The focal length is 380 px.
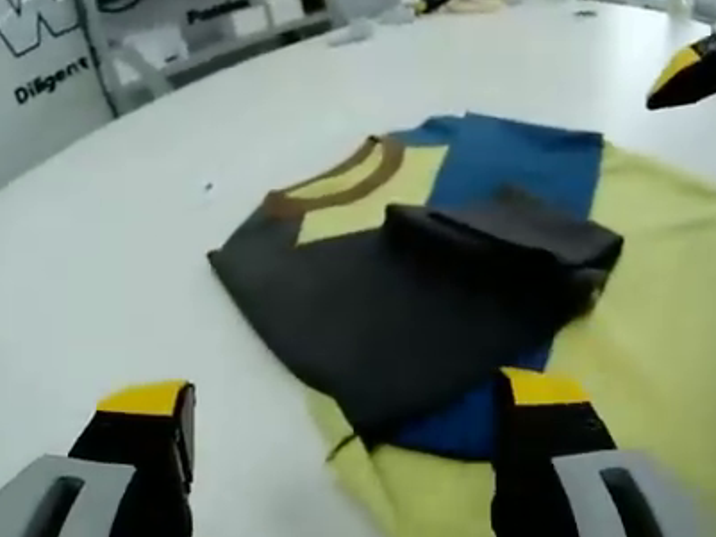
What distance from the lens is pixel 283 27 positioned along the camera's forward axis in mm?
1935

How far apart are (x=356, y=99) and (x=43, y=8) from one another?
235.7 cm

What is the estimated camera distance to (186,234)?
294 mm

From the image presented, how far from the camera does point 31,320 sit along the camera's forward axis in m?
0.237

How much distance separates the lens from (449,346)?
17.4 centimetres

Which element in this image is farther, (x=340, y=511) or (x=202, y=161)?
(x=202, y=161)

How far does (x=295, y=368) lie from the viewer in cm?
17.9

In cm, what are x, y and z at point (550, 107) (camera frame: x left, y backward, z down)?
(-22.2, -36.0, -17.1)

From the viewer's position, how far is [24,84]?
1.383 meters

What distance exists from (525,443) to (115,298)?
0.279 meters

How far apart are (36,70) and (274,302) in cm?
247.1

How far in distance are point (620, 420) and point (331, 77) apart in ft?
2.005

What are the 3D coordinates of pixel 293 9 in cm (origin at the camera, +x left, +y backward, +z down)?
(39.6, -198.5, -163.4)

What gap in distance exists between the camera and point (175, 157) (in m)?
0.429

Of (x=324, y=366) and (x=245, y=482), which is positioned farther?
(x=324, y=366)

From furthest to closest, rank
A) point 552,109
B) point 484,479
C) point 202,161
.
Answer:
point 202,161
point 552,109
point 484,479

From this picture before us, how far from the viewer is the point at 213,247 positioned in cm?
27.4

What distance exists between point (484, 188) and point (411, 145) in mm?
96

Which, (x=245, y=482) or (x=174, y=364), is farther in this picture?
(x=174, y=364)

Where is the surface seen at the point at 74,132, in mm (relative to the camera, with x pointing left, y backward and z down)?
(1761, -1754, -769)

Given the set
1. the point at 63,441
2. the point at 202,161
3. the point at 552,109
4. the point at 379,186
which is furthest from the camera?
the point at 202,161

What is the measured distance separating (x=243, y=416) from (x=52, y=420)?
0.446 feet

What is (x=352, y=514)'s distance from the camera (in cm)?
12.8
